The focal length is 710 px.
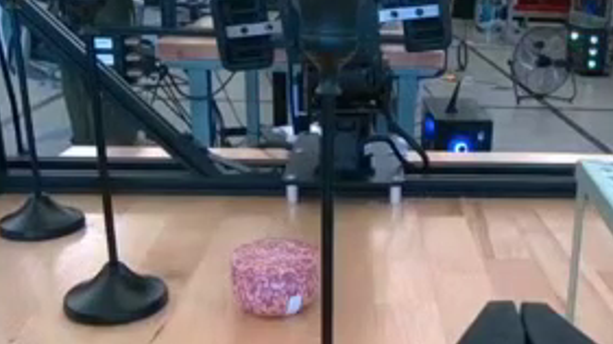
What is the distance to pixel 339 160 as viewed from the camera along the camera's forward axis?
0.763 metres

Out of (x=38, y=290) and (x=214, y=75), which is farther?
(x=214, y=75)

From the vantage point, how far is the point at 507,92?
5.122m

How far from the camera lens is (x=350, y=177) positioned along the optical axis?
75.5cm

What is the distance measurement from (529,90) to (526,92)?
0.049m

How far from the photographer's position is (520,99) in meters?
5.017

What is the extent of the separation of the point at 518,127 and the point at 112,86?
3965mm

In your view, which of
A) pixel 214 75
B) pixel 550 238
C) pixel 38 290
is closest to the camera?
pixel 38 290

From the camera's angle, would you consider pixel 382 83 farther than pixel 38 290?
Yes

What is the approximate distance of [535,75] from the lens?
5321 millimetres

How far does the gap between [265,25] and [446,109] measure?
2426 millimetres

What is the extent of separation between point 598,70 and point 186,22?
403.2 centimetres

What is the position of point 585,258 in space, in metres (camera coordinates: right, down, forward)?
(0.245, 0.075, 0.587)

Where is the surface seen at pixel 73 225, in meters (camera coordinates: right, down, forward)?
(-0.202, 0.049, 0.684)

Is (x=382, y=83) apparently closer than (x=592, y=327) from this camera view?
No

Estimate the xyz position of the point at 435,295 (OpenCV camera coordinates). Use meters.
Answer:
(0.098, 0.094, 0.531)

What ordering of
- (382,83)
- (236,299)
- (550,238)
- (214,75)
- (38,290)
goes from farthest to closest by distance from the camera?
1. (214,75)
2. (382,83)
3. (550,238)
4. (38,290)
5. (236,299)

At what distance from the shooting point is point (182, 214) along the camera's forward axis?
71.8cm

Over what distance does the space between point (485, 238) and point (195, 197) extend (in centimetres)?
30.5

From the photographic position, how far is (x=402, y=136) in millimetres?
774

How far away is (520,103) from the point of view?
4.925m

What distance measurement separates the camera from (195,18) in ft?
7.730

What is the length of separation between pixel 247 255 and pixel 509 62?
16.581ft
